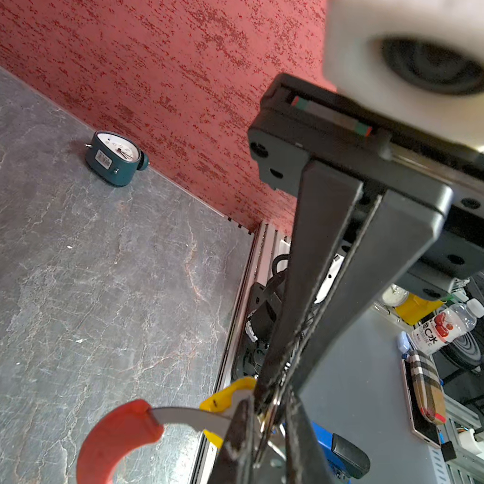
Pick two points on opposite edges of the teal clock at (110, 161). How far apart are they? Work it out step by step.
Physical size ≈ 8.8 cm
Edges: (98, 175), (130, 140)
Size in the image = √((130 − 98)² + (175 − 140)²) = 47 px
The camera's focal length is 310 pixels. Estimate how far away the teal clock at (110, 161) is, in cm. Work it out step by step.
Distance = focal length × physical size / size in the image = 310 × 8.8 / 47 = 58.0 cm
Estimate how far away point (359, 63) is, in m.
0.064
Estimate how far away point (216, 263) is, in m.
0.618
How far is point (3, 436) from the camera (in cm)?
29.9
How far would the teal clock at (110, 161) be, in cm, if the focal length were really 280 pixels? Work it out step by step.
Distance = focal length × physical size / size in the image = 280 × 8.8 / 47 = 52.4 cm
